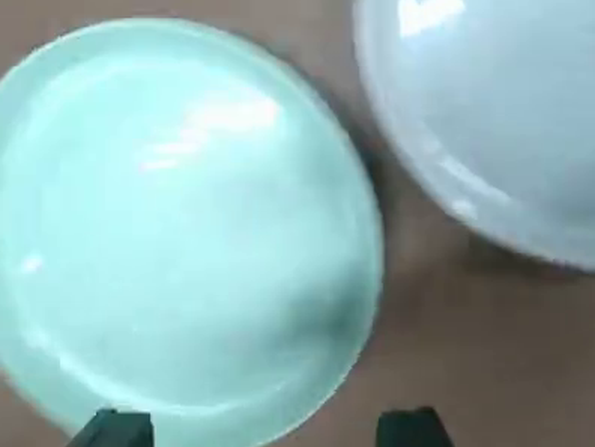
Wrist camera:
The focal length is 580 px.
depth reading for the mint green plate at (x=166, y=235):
10.1 inches
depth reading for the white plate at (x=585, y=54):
8.3 inches
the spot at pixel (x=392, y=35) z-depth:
8.6 inches
